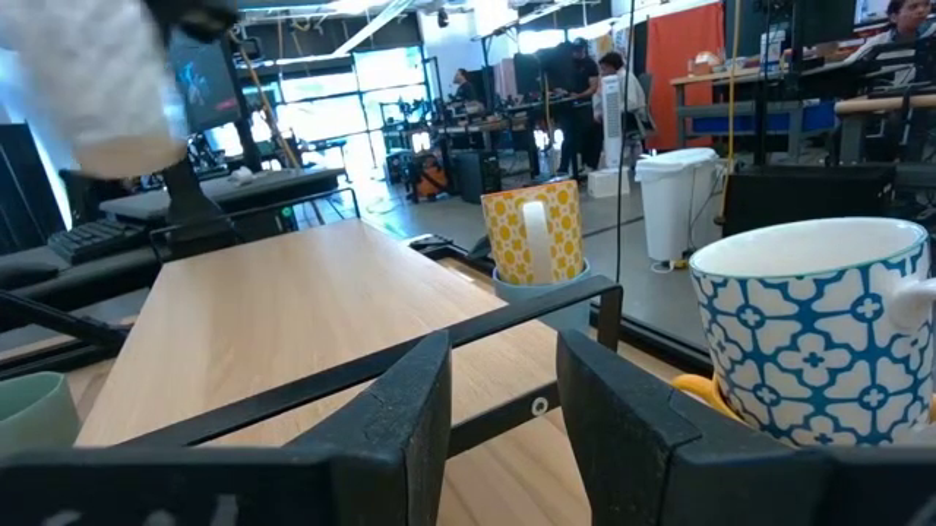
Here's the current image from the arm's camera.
lateral gap from the fingertips to the white patterned mug: Right: 11 centimetres
end effector advance needed to reach the white patterned mug: 6 centimetres
